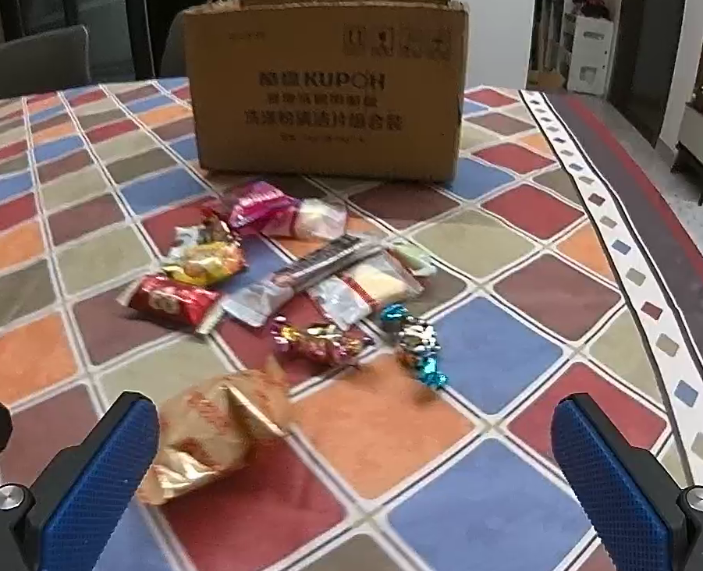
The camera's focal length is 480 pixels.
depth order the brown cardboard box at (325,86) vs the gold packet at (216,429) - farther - The brown cardboard box
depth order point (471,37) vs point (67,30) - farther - Point (471,37)
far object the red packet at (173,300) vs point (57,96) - Point (57,96)
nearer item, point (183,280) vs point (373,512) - Point (373,512)
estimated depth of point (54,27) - 57.9 inches
